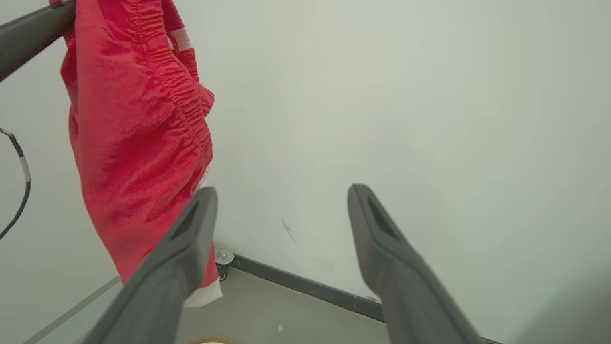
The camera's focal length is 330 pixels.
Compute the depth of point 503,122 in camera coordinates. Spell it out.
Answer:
forty-seven centimetres
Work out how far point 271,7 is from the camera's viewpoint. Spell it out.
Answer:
fifty-four centimetres
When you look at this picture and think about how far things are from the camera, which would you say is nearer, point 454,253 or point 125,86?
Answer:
point 125,86
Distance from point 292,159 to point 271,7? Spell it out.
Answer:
twenty-six centimetres
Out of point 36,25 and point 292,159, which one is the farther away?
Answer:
point 292,159
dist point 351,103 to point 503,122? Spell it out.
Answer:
twenty-one centimetres
